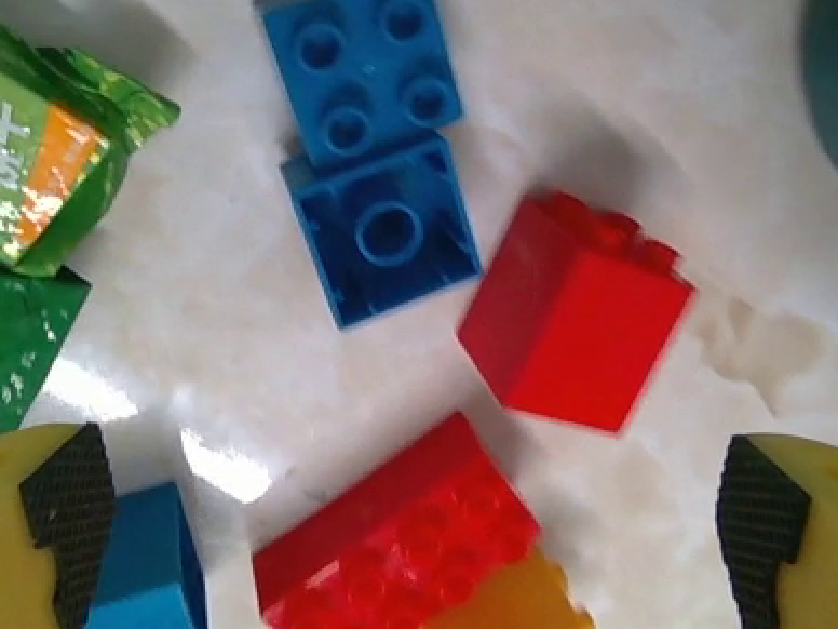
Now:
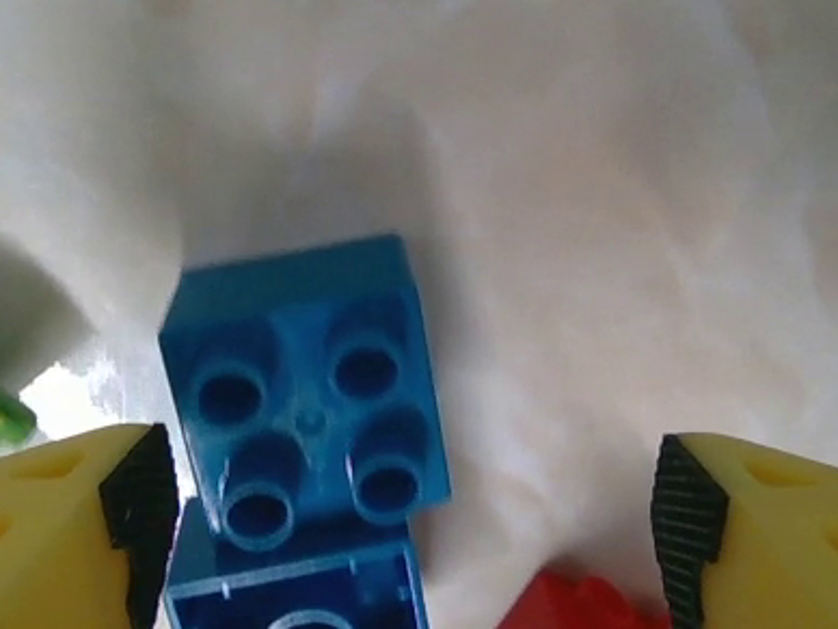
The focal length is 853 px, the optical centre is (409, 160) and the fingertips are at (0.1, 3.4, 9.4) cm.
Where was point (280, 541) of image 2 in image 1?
[364, 148]
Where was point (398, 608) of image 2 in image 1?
[442, 191]
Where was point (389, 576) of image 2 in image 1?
[435, 165]
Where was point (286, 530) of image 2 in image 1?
[366, 140]
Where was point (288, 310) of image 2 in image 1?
out of view
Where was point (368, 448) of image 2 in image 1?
[413, 77]
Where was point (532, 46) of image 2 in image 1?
out of view
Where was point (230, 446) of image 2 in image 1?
[319, 93]
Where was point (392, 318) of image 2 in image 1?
out of view
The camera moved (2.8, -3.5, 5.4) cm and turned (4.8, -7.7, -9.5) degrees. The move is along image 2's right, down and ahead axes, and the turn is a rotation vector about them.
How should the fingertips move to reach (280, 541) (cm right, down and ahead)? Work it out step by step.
In image 1: (364, 148)
Lens distortion: small
With the camera's turn undone = (364, 148) rotated by (-4.8, 7.7, 9.5) degrees = (475, 222)
Disparity in y = 222 - 541 = -319 px
Pixels from centre = 222 - 160 = 62 px
Depth = (focal length * move down - pixels from centre * move ahead) / disparity = (853 * (-3.5) - 62 * 5.4) / (-319) = (-2985.5 - 334.8) / (-319) = -3320.3 / (-319) = 10.4 cm
Right of the camera = (x - centre x) * depth / focal length = (280 - 409) * 10.4 / 853 = -1.6 cm
Down from the camera = (y - centre y) * depth / focal length = (541 - 160) * 10.4 / 853 = 4.6 cm
From the fingertips = (right, down, depth) - fingertips = (-1.6, 4.6, 10.4) - (0.1, 3.4, 9.4) = (-1.7, 1.2, 1.0) cm
Between the fingers? maybe
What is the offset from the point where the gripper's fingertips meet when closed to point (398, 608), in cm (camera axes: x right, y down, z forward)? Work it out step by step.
In image 1: (442, 191)
Lens distortion: small
With the camera's turn undone = (442, 191) rotated by (-4.8, 7.7, 9.5) degrees = (547, 278)
Disparity in y = 278 - 608 = -330 px
Pixels from centre = 278 - 160 = 118 px
Depth = (focal length * move down - pixels from centre * move ahead) / disparity = (853 * (-3.5) - 118 * 5.4) / (-330) = (-2985.5 - 637.2) / (-330) = -3622.7 / (-330) = 11.0 cm
Right of the camera = (x - centre x) * depth / focal length = (398 - 409) * 11.0 / 853 = -0.1 cm
Down from the camera = (y - centre y) * depth / focal length = (608 - 160) * 11.0 / 853 = 5.8 cm
From the fingertips = (right, down, depth) - fingertips = (-0.1, 5.8, 11.0) - (0.1, 3.4, 9.4) = (-0.2, 2.4, 1.6) cm
Between the fingers? no
